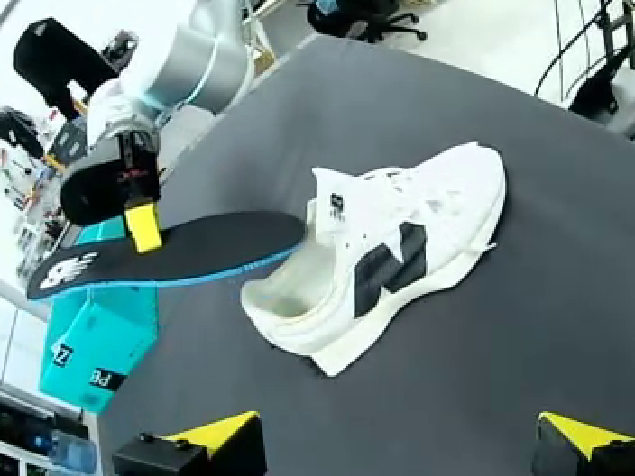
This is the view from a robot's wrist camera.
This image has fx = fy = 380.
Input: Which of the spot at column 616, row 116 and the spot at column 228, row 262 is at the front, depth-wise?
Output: spot at column 228, row 262
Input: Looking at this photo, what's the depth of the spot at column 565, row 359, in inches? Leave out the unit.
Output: 9.5
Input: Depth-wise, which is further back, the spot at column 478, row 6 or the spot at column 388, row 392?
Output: spot at column 478, row 6
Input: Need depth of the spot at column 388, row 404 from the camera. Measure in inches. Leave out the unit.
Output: 12.5
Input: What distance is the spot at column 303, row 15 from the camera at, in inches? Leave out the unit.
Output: 109.6
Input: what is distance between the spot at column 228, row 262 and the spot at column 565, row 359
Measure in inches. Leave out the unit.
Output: 10.8
